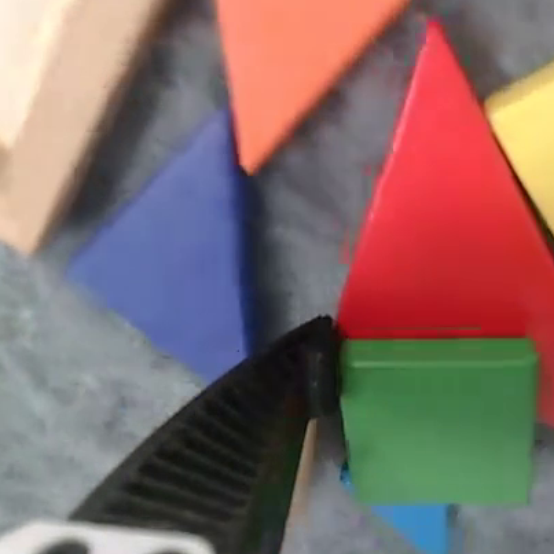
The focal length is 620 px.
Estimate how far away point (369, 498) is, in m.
0.125
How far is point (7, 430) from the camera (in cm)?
14.4
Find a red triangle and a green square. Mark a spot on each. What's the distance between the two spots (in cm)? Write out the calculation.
Red triangle: pixel (451, 261), depth ≈ 10.9 cm
Green square: pixel (440, 413), depth ≈ 11.4 cm
Difference in the image plane ≈ 2.8 cm
Depth difference = 11.4 - 10.9 = 0.5 cm
Distance = √(difference in the image plane² + depth difference²) = √(2.8² + 0.5²) = 2.8 cm
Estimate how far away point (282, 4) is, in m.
0.086
